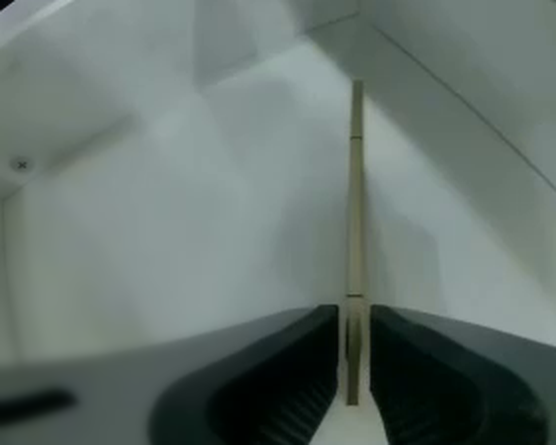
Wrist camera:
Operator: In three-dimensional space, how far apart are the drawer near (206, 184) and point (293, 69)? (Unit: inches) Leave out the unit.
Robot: 3.4
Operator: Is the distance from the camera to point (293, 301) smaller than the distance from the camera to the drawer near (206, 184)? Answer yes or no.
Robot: Yes.
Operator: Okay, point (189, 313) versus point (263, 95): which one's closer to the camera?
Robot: point (189, 313)
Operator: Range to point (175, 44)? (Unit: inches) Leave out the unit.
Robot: 5.8
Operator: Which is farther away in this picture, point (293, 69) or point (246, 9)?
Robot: point (293, 69)
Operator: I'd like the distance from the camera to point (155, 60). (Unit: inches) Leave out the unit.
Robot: 5.9
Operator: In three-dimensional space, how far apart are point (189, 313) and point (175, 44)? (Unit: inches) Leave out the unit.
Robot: 5.4
